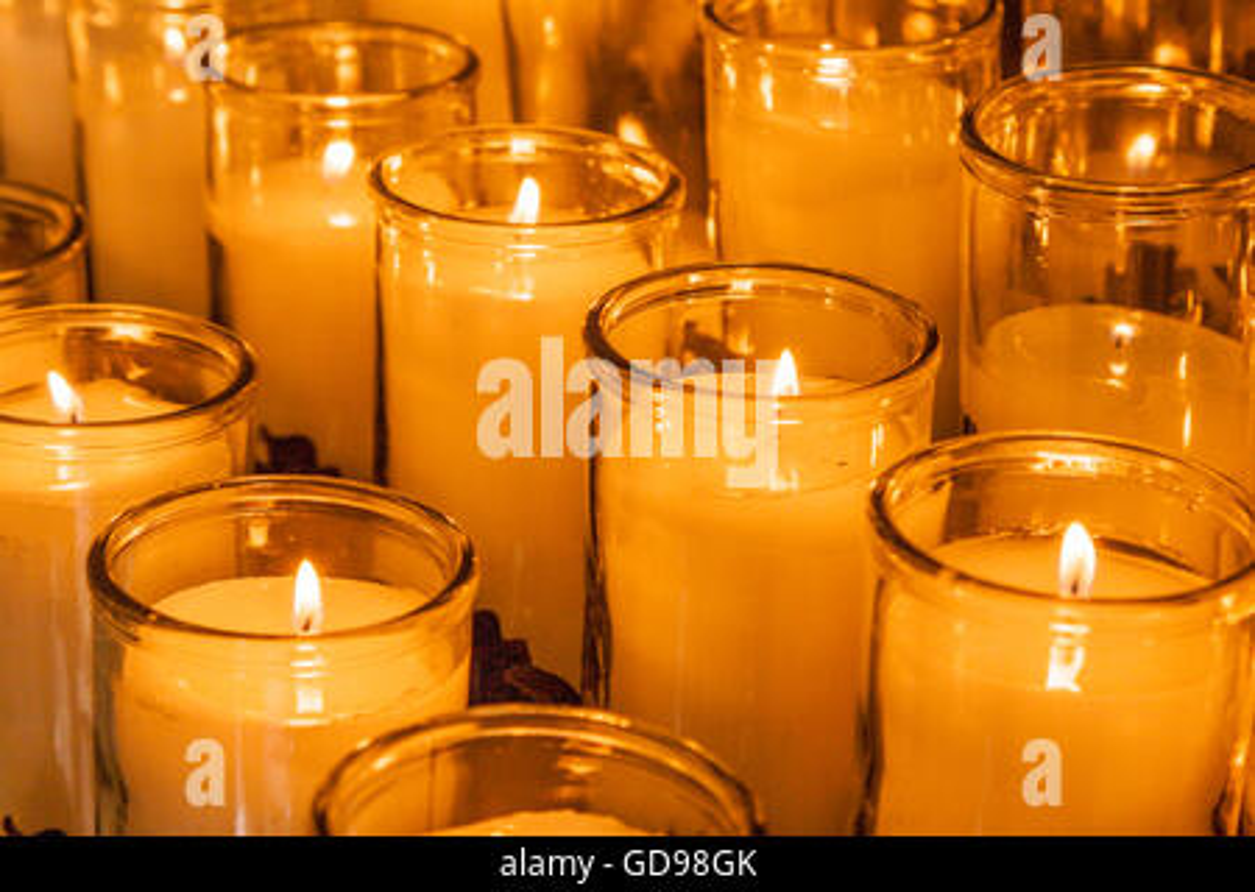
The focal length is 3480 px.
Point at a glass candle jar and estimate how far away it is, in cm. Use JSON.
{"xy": [746, 511], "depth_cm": 61.0}
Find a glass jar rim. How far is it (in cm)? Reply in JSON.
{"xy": [545, 726], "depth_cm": 55.2}
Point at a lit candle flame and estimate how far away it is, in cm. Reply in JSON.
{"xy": [308, 600], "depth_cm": 61.8}
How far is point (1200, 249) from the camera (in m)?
0.652
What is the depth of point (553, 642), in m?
0.701
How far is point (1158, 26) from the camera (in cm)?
75.8
